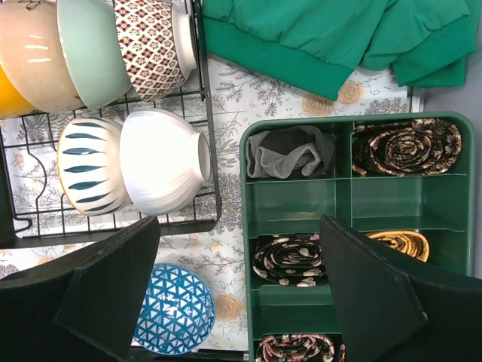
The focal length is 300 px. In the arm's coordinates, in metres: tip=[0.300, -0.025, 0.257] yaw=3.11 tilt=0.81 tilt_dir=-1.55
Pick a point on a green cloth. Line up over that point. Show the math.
Green cloth: pixel (309, 44)
Spot straight below the gripper: (249, 191)
Offset right in the image ≈ 0.066 m
Offset up in the image ≈ 0.163 m
Image right, in the arm's axes = (cos(yaw), sin(yaw)) = (cos(3.11), sin(3.11)) = (-1.000, 0.032)
Image up, in the arm's axes = (-sin(yaw), cos(yaw)) = (-0.032, -1.000)
Move = offset right × image right + offset up × image up = 0.066 × (-1.000, 0.032) + 0.163 × (-0.032, -1.000) = (-0.071, -0.161) m
New position = tip + move = (0.300, -0.025) + (-0.071, -0.161) = (0.229, -0.186) m
Distance to move = √((-0.071)² + (-0.161)²) = 0.176 m
Lined up already (within 0.02 m)? 0.176 ≥ 0.02, so no
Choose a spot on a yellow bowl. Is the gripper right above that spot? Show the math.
Yellow bowl: pixel (13, 105)
Spot straight below the gripper: (249, 191)
Offset right in the image ≈ -0.258 m
Offset up in the image ≈ 0.094 m
Image right, in the arm's axes = (cos(yaw), sin(yaw)) = (cos(3.11), sin(3.11)) = (-1.000, 0.032)
Image up, in the arm's axes = (-sin(yaw), cos(yaw)) = (-0.032, -1.000)
Move = offset right × image right + offset up × image up = -0.258 × (-1.000, 0.032) + 0.094 × (-0.032, -1.000) = (0.255, -0.102) m
New position = tip + move = (0.300, -0.025) + (0.255, -0.102) = (0.555, -0.127) m
Distance to move = √(0.255² + (-0.102)²) = 0.275 m
Lined up (within 0.02 m)? 0.275 ≥ 0.02, so no
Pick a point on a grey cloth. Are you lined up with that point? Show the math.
Grey cloth: pixel (285, 151)
Spot straight below the gripper: (249, 191)
Offset right in the image ≈ 0.040 m
Offset up in the image ≈ 0.044 m
Image right, in the arm's axes = (cos(yaw), sin(yaw)) = (cos(3.11), sin(3.11)) = (-1.000, 0.032)
Image up, in the arm's axes = (-sin(yaw), cos(yaw)) = (-0.032, -1.000)
Move = offset right × image right + offset up × image up = 0.040 × (-1.000, 0.032) + 0.044 × (-0.032, -1.000) = (-0.041, -0.043) m
New position = tip + move = (0.300, -0.025) + (-0.041, -0.043) = (0.259, -0.068) m
Distance to move = √((-0.041)² + (-0.043)²) = 0.059 m
Lined up (within 0.02 m)? 0.059 ≥ 0.02, so no
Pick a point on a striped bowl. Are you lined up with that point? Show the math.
Striped bowl: pixel (87, 148)
Spot straight below the gripper: (249, 191)
Offset right in the image ≈ -0.155 m
Offset up in the image ≈ 0.044 m
Image right, in the arm's axes = (cos(yaw), sin(yaw)) = (cos(3.11), sin(3.11)) = (-1.000, 0.032)
Image up, in the arm's axes = (-sin(yaw), cos(yaw)) = (-0.032, -1.000)
Move = offset right × image right + offset up × image up = -0.155 × (-1.000, 0.032) + 0.044 × (-0.032, -1.000) = (0.154, -0.049) m
New position = tip + move = (0.300, -0.025) + (0.154, -0.049) = (0.454, -0.074) m
Distance to move = √(0.154² + (-0.049)²) = 0.162 m
Lined up (within 0.02 m)? 0.162 ≥ 0.02, so no
